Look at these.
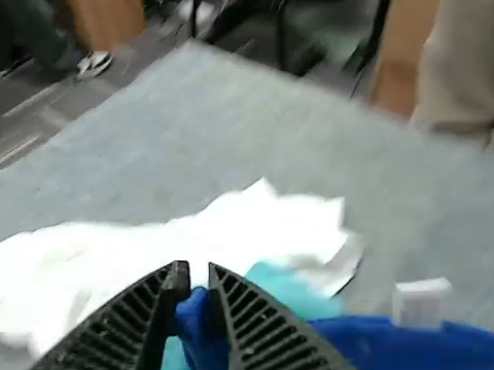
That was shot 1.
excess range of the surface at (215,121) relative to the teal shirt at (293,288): 192 millimeters
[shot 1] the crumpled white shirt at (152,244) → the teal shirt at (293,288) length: 138 millimeters
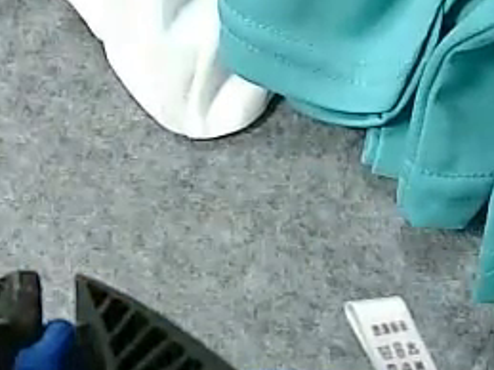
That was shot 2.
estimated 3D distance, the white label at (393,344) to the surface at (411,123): 64 millimeters
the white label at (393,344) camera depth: 264 millimeters
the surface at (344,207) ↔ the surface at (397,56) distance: 48 millimeters
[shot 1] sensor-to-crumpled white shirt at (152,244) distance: 427 millimeters
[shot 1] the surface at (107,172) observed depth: 515 millimeters
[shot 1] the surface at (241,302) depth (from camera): 114 millimeters
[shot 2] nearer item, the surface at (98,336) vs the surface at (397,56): The surface at (98,336)
